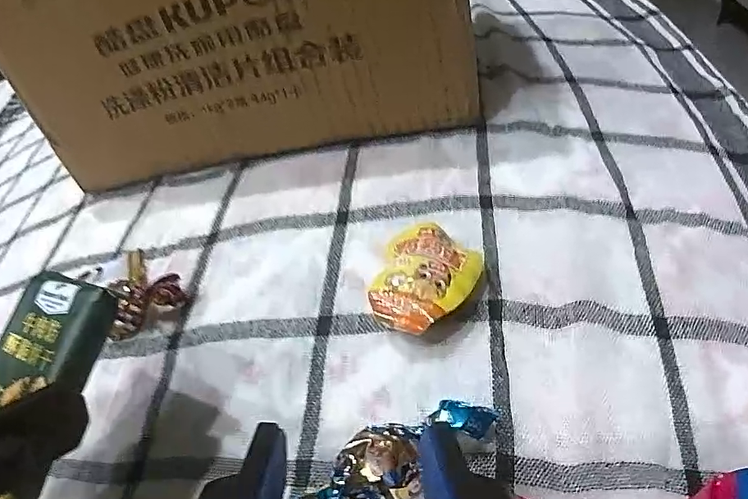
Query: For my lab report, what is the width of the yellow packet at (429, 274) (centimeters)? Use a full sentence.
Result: The true width of the yellow packet at (429, 274) is 2.7 cm.
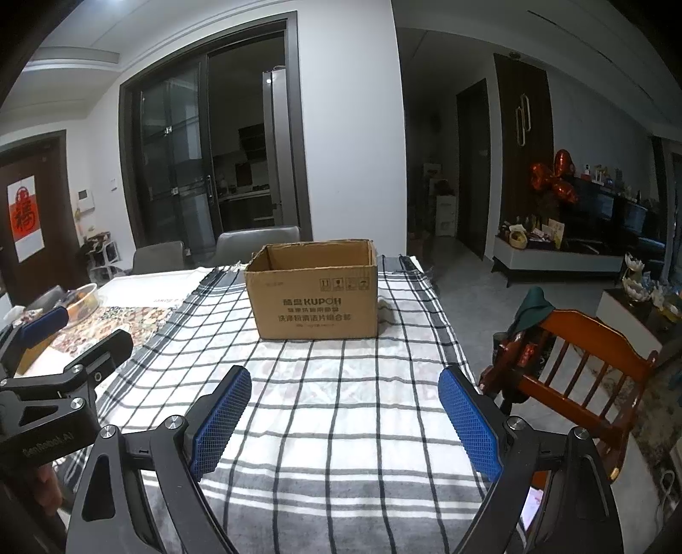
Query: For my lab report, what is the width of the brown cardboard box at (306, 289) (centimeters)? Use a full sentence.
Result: The true width of the brown cardboard box at (306, 289) is 22.9 cm.
